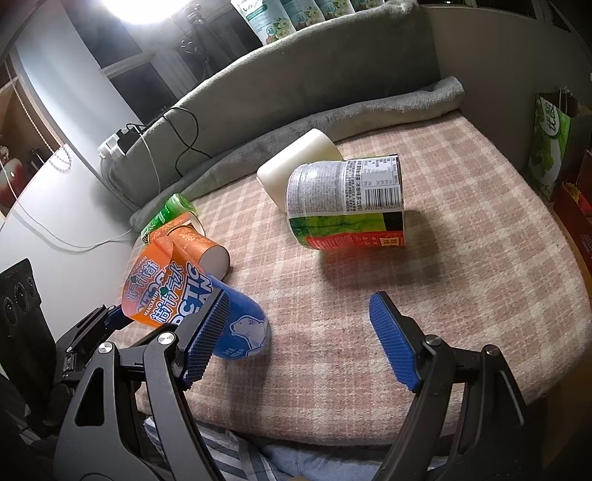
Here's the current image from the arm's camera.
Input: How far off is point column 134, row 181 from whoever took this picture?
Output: I'd estimate 19.3 in.
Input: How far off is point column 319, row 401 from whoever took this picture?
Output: I'd estimate 5.6 in.
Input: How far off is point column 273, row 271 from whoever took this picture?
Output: I'd estimate 9.8 in.
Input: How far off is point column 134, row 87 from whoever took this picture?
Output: I'd estimate 26.7 in.
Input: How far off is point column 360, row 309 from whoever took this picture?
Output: I'd estimate 7.0 in.
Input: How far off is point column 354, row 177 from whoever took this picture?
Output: I'd estimate 6.5 in.
